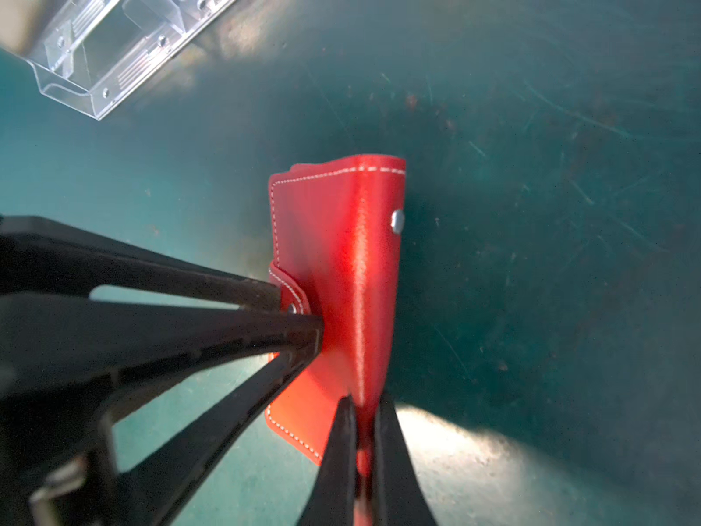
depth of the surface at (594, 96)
Depth: 10.3 cm.
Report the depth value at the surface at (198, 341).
7.0 cm from the camera.
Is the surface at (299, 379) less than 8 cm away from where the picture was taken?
Nope.
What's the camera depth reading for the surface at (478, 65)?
About 11.7 cm from the camera.
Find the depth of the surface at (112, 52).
20.5 cm or so.
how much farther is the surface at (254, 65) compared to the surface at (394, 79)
Something like 2.9 cm.
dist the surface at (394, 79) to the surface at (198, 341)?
Best guess: 12.5 cm.
